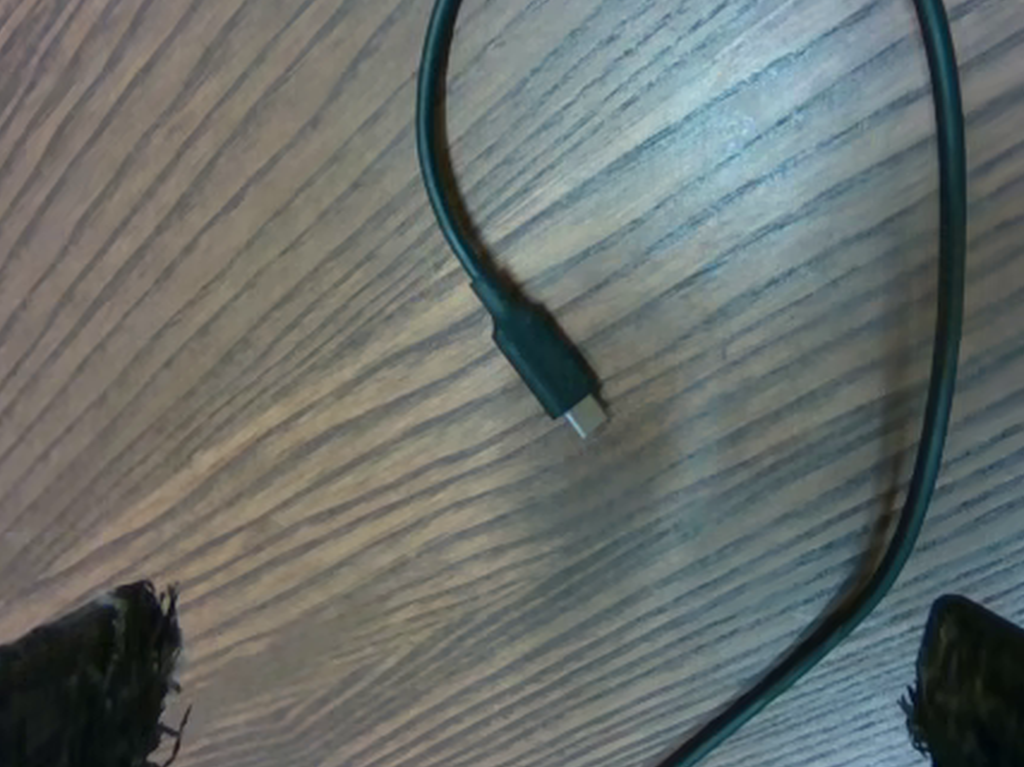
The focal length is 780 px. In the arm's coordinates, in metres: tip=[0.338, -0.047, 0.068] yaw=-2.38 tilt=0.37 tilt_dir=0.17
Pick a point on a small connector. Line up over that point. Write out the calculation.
Small connector: pixel (545, 358)
Going straight down, the gripper lands at: (670, 433)
Gap right in the picture ~ -0.027 m
Gap up in the picture ~ 0.015 m
Picture right, in the arm's axes = (cos(yaw), sin(yaw)) = (cos(-2.38), sin(-2.38)) = (-0.724, -0.690)
Picture up, in the arm's axes = (-sin(yaw), cos(yaw)) = (0.690, -0.724)
Move = gap right * picture right + gap up * picture up = -0.027 * (-0.724, -0.690) + 0.015 * (0.690, -0.724) = (0.030, 0.008) m
New position = tip + move = (0.338, -0.047) + (0.030, 0.008) = (0.368, -0.039) m
Length of the move = sqrt(0.030**2 + 0.008**2) = 0.031 m
Lined up before moving (within 0.02 m)? 0.031 >= 0.02, so no
